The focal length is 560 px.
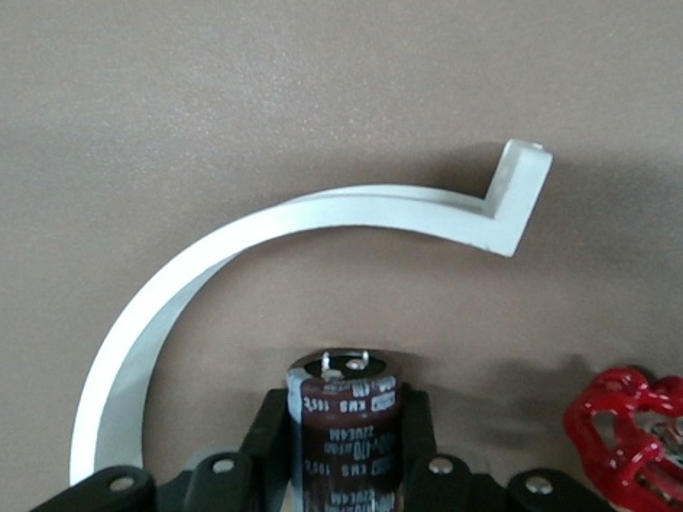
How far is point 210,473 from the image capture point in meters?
0.120

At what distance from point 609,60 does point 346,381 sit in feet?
0.353

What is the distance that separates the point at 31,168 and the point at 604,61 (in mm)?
164

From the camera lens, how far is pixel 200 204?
0.535 ft

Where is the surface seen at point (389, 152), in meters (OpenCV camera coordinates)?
(0.013, -0.028, 0.153)

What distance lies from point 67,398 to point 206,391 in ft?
0.146

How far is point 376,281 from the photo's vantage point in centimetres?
15.9

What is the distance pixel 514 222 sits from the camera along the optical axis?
126 millimetres

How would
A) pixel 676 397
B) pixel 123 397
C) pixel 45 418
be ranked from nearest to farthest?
1. pixel 676 397
2. pixel 123 397
3. pixel 45 418

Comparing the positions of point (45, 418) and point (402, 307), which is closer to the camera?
point (402, 307)

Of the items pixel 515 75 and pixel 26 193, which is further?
pixel 26 193

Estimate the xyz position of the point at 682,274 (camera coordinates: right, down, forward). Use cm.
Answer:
(9.2, 0.5, 14.6)

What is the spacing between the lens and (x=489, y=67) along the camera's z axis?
14.5 centimetres

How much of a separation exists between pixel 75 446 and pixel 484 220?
0.120m

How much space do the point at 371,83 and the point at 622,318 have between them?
0.311 ft

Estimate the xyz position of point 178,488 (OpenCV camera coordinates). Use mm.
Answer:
(-34, 49, 123)

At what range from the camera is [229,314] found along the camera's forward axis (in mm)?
167

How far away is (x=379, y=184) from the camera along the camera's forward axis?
0.154 m

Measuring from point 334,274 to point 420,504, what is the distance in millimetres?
72

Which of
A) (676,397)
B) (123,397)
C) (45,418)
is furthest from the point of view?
(45,418)

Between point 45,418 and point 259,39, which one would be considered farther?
point 45,418

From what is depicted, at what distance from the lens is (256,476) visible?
0.417ft

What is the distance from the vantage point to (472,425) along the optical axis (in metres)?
0.161
